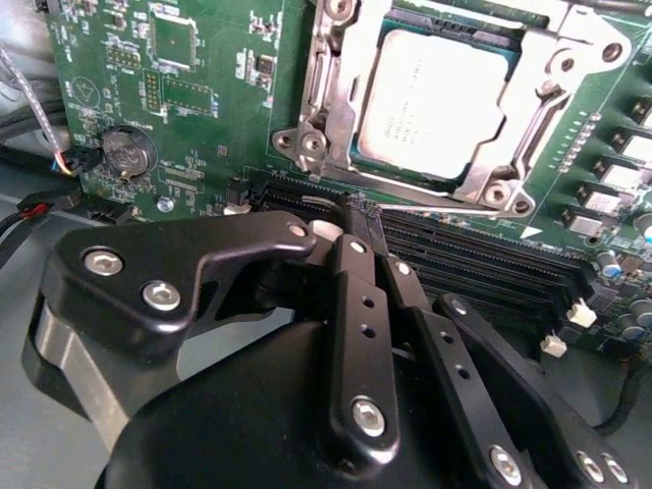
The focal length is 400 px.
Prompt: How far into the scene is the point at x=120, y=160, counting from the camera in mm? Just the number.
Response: 172

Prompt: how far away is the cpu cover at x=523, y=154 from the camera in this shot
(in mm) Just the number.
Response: 135

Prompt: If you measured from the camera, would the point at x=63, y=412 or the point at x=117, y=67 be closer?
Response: point at x=63, y=412

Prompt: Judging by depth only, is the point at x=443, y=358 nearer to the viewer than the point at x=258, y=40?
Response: yes

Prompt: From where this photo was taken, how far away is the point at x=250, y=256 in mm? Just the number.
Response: 95

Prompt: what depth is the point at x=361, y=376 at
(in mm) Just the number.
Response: 70

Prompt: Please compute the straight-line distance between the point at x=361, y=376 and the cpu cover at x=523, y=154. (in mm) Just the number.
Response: 103

